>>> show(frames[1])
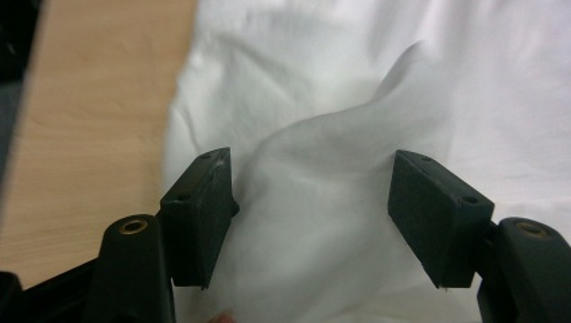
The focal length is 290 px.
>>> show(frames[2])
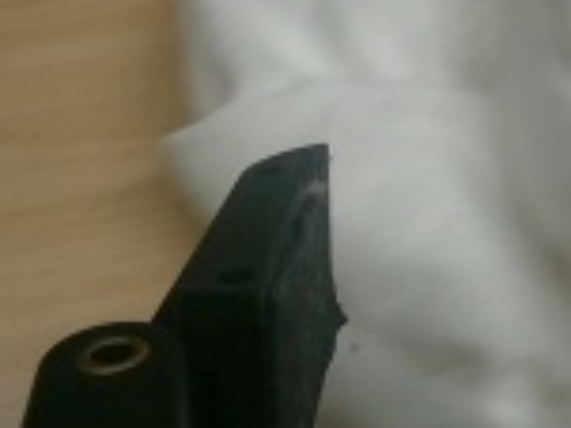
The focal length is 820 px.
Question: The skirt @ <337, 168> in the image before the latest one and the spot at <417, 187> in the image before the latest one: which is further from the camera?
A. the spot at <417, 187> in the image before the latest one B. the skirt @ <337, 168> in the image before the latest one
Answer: B

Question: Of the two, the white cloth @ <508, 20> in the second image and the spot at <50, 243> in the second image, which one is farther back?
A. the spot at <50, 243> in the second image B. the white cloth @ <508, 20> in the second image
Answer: B

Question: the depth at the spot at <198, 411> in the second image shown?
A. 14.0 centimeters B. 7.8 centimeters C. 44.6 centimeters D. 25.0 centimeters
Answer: B

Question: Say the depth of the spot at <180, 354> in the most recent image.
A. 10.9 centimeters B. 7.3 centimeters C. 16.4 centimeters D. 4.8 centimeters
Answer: B

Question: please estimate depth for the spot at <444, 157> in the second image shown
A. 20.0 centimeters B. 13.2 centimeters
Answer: A

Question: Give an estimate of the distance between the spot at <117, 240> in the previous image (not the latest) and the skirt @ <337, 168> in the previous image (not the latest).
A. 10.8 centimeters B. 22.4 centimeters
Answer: A

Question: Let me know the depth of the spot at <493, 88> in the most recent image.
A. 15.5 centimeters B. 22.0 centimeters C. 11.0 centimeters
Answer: B

